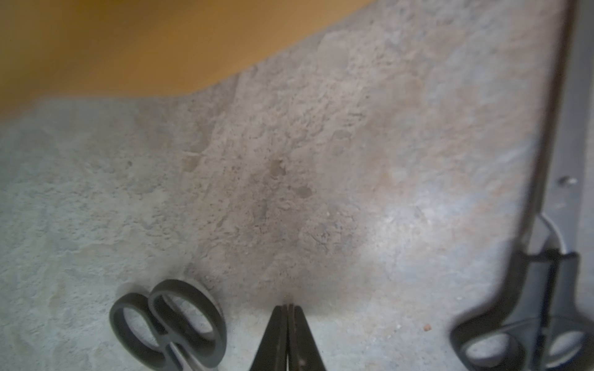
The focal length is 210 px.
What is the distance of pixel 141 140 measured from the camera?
0.259ft

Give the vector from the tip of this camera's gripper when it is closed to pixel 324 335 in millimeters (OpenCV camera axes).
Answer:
(16, 13, 3)

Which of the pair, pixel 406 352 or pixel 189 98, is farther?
pixel 406 352

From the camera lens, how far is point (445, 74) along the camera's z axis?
6.2 cm

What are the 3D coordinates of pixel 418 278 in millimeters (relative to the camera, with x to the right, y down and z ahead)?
(52, 32, 84)

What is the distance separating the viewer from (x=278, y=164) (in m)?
0.076

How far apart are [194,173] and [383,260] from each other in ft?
0.267

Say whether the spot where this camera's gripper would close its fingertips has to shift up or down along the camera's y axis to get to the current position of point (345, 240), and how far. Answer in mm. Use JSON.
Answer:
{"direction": "up", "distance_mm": 33}

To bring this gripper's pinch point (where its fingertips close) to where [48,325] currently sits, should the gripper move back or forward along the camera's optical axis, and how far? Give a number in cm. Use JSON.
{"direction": "forward", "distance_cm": 2.6}

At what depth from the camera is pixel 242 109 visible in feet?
0.235

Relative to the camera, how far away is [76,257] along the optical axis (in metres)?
0.102

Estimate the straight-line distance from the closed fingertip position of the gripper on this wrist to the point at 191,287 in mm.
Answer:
47

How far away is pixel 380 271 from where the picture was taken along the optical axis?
0.085 metres

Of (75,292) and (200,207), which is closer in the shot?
(200,207)

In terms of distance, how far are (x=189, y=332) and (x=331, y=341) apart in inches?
2.79

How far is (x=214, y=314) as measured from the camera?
0.099 meters

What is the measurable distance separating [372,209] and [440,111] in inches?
1.42

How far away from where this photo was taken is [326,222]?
0.265 feet

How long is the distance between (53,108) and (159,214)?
53 millimetres

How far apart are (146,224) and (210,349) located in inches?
2.67

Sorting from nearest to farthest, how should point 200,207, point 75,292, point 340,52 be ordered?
point 340,52 < point 200,207 < point 75,292

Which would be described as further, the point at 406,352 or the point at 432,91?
the point at 406,352

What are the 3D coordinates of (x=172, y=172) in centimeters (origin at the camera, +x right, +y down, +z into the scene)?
(-4.6, -0.8, 8.2)

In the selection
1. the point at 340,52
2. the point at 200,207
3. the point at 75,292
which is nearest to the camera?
the point at 340,52

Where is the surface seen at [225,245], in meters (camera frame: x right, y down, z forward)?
(-0.028, 0.021, 0.089)

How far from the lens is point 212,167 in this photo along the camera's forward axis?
3.12 inches

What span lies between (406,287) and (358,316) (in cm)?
2.4
